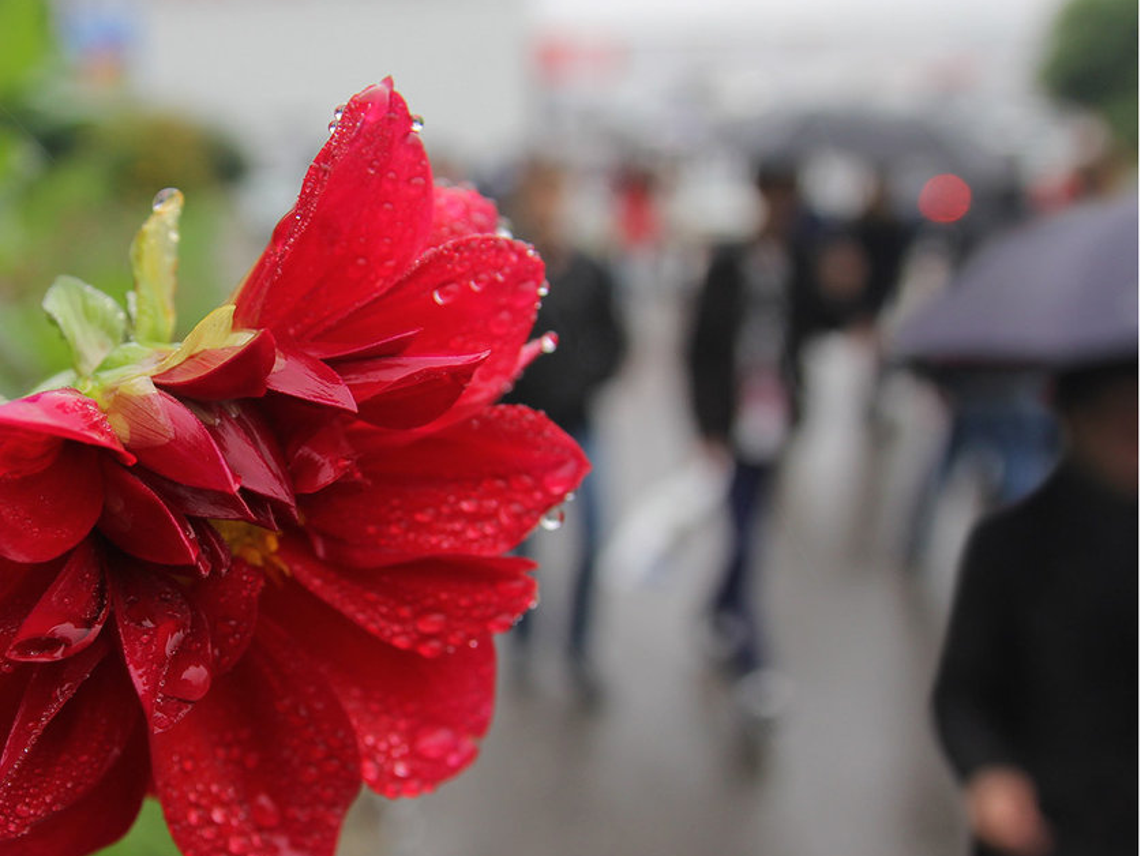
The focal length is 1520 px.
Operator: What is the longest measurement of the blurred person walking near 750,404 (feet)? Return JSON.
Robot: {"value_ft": 4.8}
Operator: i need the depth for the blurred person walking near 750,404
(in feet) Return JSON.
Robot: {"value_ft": 13.2}
